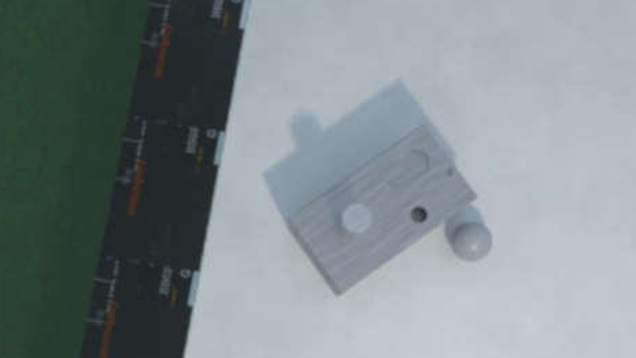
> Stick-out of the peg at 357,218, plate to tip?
Around 5.9 centimeters.
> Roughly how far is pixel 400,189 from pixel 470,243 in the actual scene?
Around 9.4 centimeters.
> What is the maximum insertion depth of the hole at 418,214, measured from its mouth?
Around 2.3 centimeters.
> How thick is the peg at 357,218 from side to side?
Around 2.6 centimeters.
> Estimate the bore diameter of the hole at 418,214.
Around 1.6 centimeters.
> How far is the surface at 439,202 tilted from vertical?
Around 90 degrees.
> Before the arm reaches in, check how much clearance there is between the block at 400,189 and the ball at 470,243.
Around 1.3 centimeters.
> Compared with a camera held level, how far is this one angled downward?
Around 79 degrees.
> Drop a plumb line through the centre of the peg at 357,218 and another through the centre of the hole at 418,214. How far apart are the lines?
Around 6.8 centimeters.
